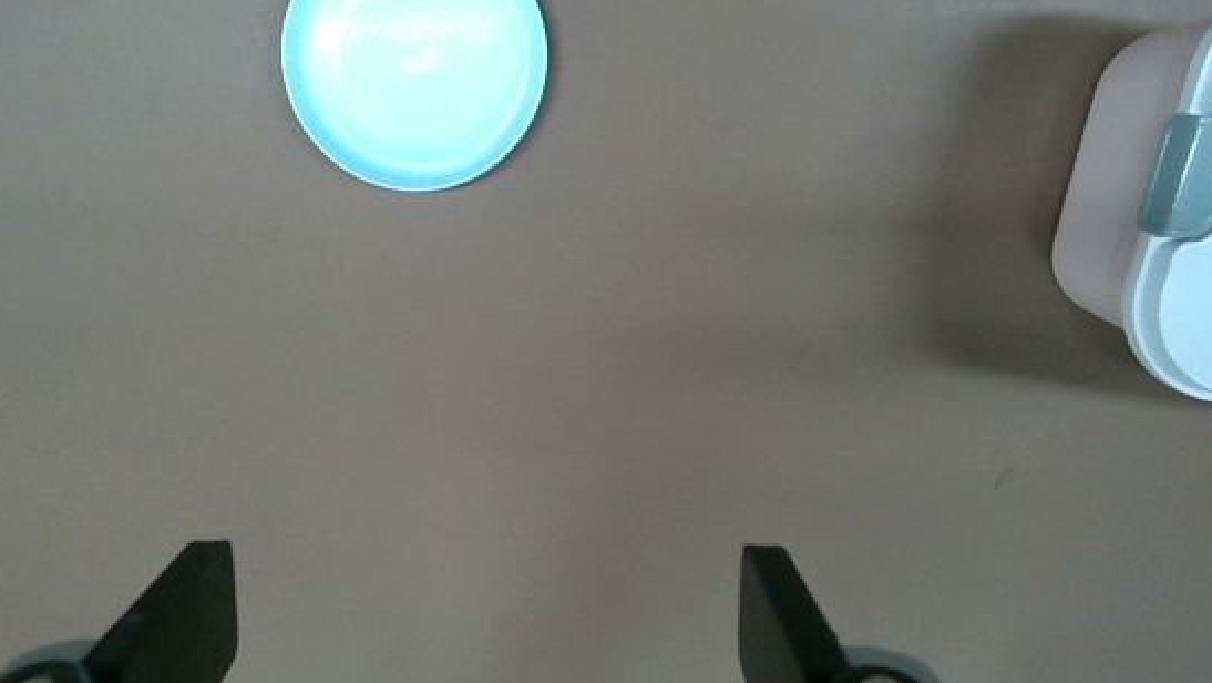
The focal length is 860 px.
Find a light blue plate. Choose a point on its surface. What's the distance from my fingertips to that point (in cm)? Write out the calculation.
Where the fingertips would meet: pixel (486, 594), depth ≈ 16.4 cm
Light blue plate: pixel (413, 27), depth ≈ 59.2 cm
Forward = object depth − fingertip depth = 59.2 − 16.4 = 42.8 cm
Right of the fingertips ≈ -7.8 cm
Down from the fingertips ≈ -22.9 cm
Total distance = √(forward² + right² + down²) = √(42.8² + (-7.8)² + (-22.9)²) = 49.2 cm
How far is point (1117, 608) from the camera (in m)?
0.661
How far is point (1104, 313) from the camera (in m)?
0.554
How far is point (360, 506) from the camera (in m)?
0.672
